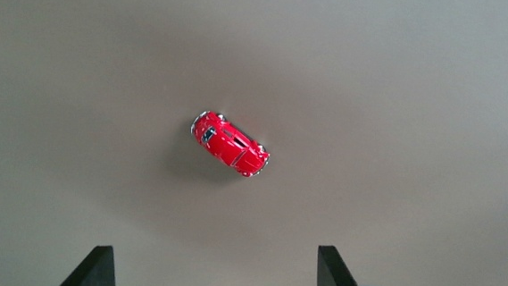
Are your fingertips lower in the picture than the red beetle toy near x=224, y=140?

Yes.

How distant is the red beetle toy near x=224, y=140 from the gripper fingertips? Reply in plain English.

I'd put it at 277 mm.

